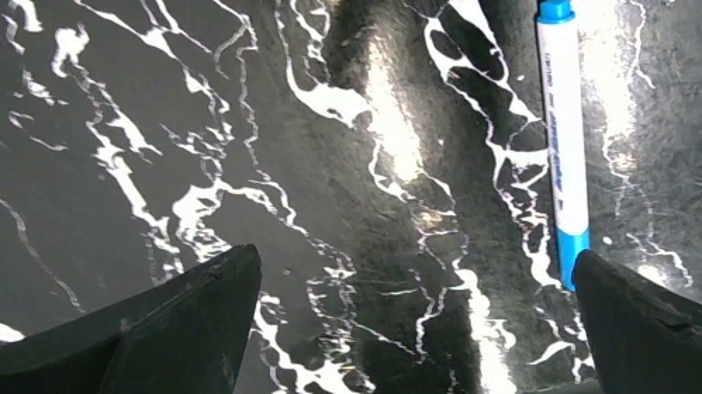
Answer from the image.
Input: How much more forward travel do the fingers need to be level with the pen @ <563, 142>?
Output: 6.6 centimeters.
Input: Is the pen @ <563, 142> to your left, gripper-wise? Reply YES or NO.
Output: NO.
